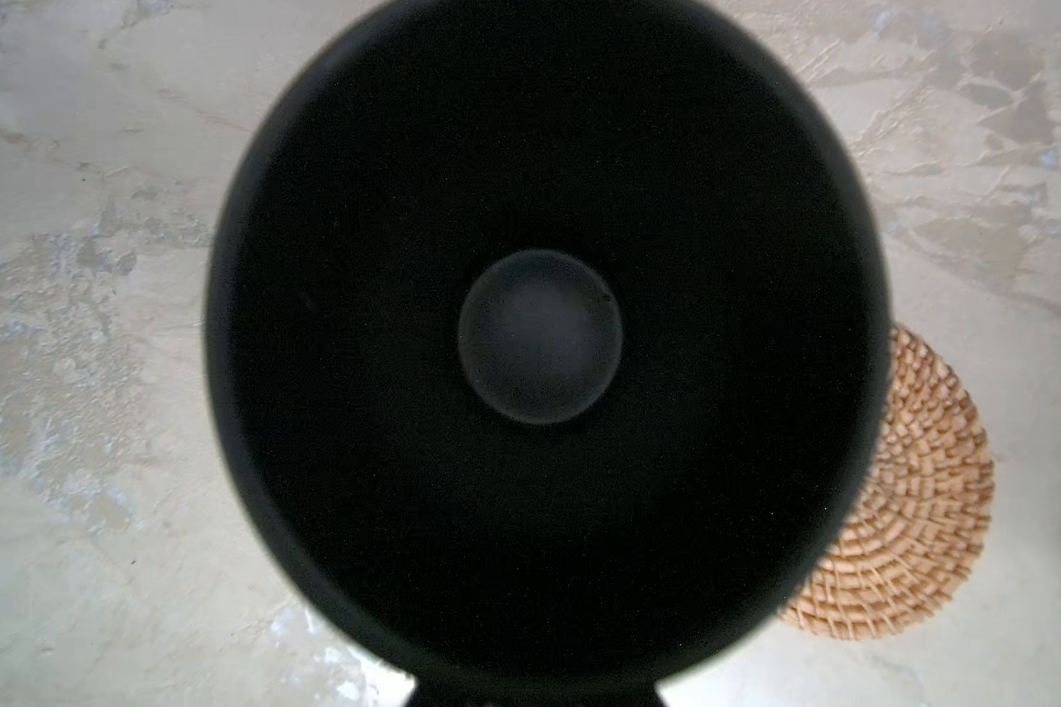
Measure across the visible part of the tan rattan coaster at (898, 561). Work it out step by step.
Actual size ≈ 9.4 cm
Opposite edges: (858, 639), (960, 382)
Apparent size = √((960 - 858)² + (639 - 382)²) = 277 px
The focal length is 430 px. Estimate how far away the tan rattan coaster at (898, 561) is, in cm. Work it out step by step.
Distance = focal length · actual size / apparent size = 430 · 9.4 / 277 = 14.6 cm
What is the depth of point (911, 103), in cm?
17.3
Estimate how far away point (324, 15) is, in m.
0.185
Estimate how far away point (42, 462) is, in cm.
16.5
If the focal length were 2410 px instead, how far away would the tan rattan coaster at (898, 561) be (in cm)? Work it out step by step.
Distance = focal length · actual size / apparent size = 2410 · 9.4 / 277 = 81.8 cm
